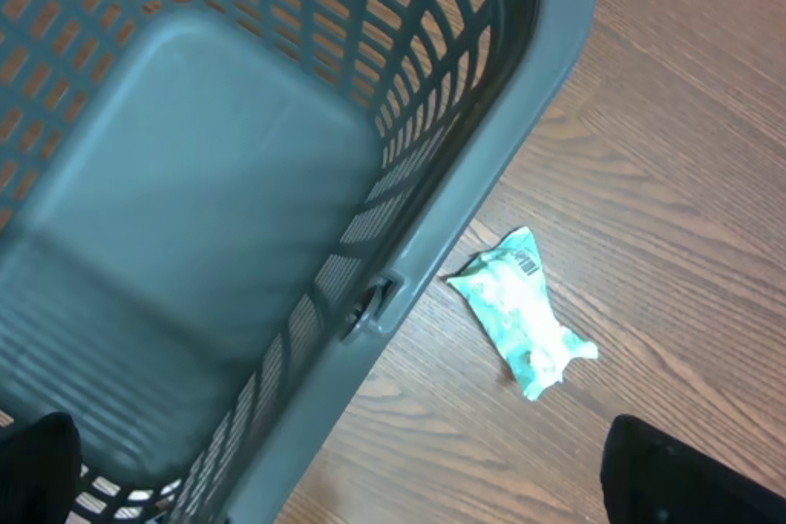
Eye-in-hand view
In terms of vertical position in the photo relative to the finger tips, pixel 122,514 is further down.
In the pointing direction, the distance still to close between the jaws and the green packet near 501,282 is 12.5 inches.
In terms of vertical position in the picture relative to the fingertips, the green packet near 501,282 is further up.
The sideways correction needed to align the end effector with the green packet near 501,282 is 5.8 inches right.
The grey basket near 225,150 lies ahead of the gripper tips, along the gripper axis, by 13.7 inches.
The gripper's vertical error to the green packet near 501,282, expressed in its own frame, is 5.2 inches down.
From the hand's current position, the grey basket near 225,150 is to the left.
